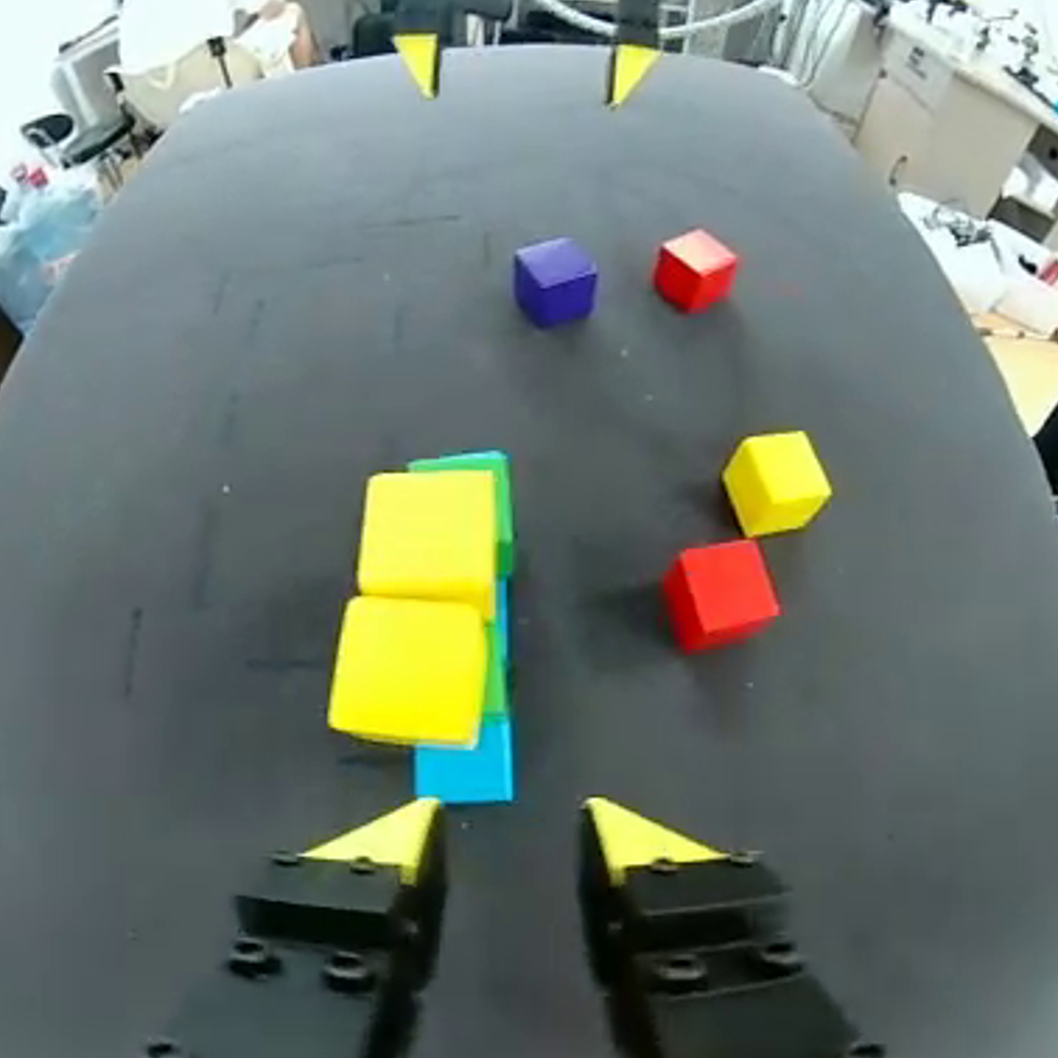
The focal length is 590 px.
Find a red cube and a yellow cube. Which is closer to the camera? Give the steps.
Red cube: pixel (717, 586), depth ≈ 19.9 cm
Yellow cube: pixel (412, 656), depth ≈ 13.3 cm
Comparison: 13.3 < 19.9
Closer: yellow cube
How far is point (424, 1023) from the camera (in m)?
0.175
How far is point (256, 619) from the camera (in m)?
0.229
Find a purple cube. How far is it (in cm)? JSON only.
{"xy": [555, 275], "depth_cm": 25.1}
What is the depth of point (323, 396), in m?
0.266
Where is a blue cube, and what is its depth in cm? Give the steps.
Location: (474, 773)
Edges: (415, 759), (510, 759)
Apparent size = 510 − 415 = 95 px
True size ≈ 3.0 cm
Depth = focal length × true size / apparent size = 590 × 3.0 / 95 = 18.6 cm
